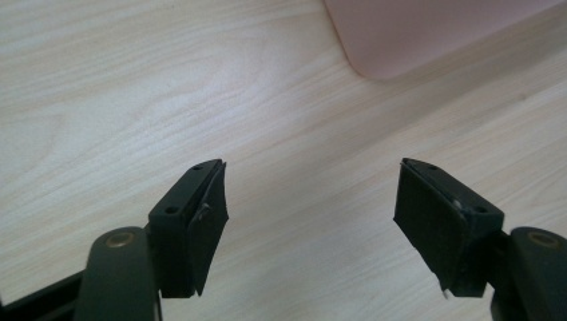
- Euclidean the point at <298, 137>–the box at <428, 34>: 117 millimetres
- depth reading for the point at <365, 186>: 197 millimetres
